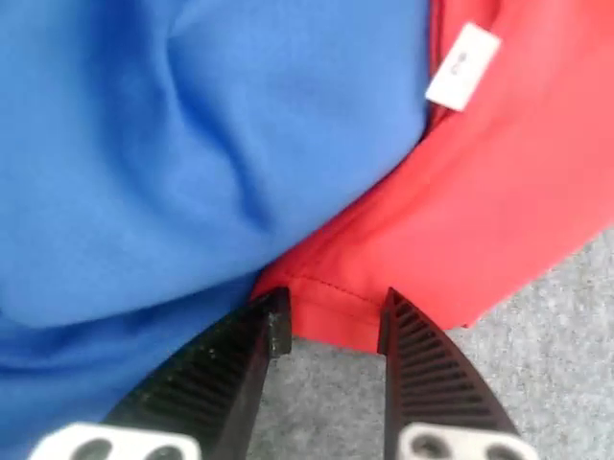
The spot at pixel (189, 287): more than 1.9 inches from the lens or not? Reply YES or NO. YES
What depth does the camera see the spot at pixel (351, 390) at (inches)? 5.2 inches
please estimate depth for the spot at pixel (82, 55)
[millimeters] 79 millimeters
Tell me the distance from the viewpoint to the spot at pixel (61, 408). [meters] 0.088 meters
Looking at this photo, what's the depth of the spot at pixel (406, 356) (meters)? 0.100 meters
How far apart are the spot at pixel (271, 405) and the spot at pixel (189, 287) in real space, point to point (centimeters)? 6.7 centimeters
